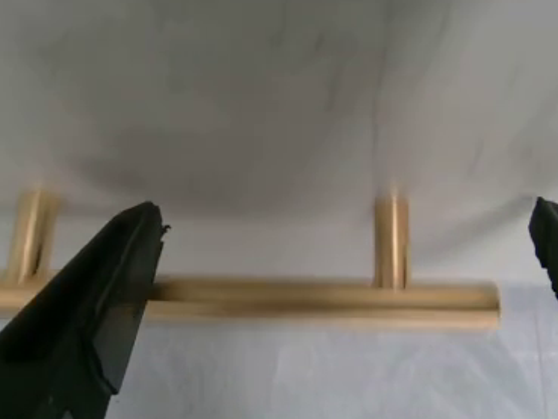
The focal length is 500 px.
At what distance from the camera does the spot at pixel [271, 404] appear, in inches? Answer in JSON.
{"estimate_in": 20.2}
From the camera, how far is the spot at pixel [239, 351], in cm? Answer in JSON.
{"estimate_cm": 52.8}
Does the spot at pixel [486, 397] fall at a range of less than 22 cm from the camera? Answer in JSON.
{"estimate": false}
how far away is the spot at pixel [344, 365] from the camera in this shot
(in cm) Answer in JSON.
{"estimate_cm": 52.0}
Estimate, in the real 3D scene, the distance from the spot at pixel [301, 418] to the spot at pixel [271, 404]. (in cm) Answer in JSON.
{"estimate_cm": 3.5}
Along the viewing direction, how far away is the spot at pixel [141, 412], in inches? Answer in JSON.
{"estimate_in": 20.4}
